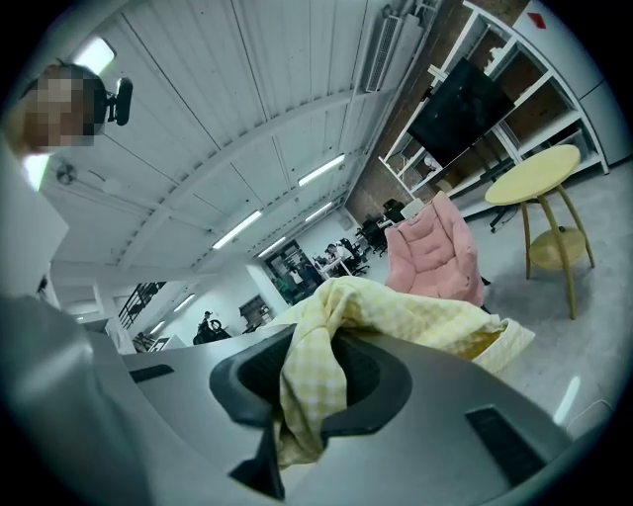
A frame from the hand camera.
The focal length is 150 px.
Q: Say which is nearer to the lens: the spot at 311,174 or the spot at 260,118. Answer in a sentence.
A: Of the spot at 311,174 and the spot at 260,118, the lower depth value goes to the spot at 260,118.
Q: Is the spot at 296,167 more remote from the camera than the spot at 337,199? True or false?
A: False.
Q: Depth estimate for the armchair near 436,252, please. (Unit: meters) Answer in a sentence.
A: The scene depth at the armchair near 436,252 is 0.98m.
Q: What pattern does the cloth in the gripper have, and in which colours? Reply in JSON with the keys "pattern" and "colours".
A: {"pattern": "checked", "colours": ["yellow", "white"]}
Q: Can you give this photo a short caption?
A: Gripper holding cloth in a workspace
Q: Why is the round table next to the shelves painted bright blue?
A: The round table isn't blue; it's a pale yellow.
